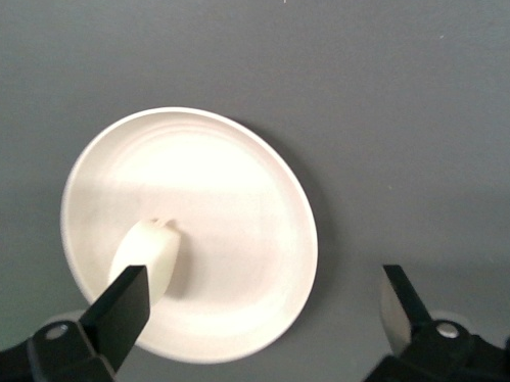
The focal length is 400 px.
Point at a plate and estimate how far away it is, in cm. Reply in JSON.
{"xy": [185, 165], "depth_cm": 29.6}
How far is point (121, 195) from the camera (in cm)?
30.7
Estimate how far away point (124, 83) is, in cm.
30.1
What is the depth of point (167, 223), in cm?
30.6
